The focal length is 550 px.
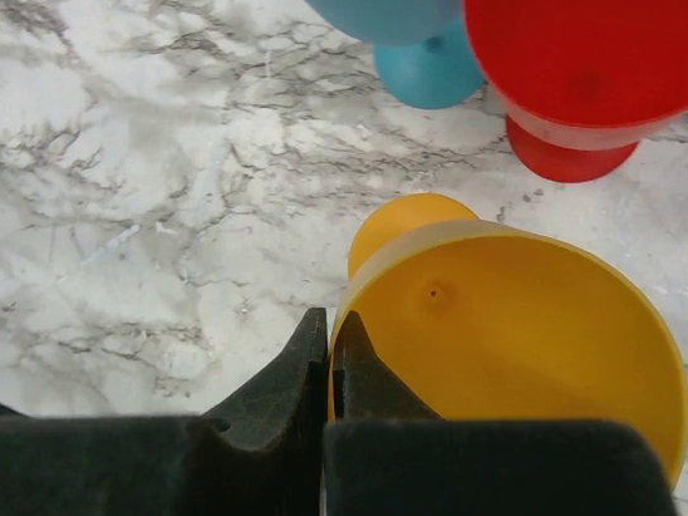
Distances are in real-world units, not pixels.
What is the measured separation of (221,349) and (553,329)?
26.5 cm

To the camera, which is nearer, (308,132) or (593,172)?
(593,172)

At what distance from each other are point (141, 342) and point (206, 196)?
0.383ft

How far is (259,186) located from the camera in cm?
36.3

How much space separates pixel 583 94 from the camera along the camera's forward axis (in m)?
0.24

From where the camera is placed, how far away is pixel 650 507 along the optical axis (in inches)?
1.20

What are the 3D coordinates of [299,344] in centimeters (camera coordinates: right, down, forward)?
(-0.9, 1.8, 11.4)

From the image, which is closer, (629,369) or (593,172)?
(629,369)

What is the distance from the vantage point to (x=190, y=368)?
0.38 metres

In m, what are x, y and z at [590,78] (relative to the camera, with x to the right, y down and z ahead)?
(0.112, -0.081, 0.242)

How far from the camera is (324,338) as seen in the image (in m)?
0.12

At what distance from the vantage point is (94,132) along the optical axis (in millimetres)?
403

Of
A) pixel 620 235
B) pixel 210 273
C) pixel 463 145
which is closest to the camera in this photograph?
pixel 620 235

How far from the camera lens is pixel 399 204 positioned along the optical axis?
26.8 cm

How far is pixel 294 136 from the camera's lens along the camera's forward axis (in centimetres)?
35.5

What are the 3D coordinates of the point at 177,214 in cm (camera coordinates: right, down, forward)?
(-11.6, -3.1, 38.3)

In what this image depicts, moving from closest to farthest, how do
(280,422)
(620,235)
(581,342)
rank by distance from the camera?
1. (280,422)
2. (581,342)
3. (620,235)

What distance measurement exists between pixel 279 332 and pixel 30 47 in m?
0.30

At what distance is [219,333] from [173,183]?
0.11 m

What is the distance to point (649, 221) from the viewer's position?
292mm

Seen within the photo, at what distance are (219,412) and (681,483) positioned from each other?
30.7 centimetres

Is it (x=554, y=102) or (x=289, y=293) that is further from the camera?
(x=289, y=293)

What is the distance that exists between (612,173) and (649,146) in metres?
0.02
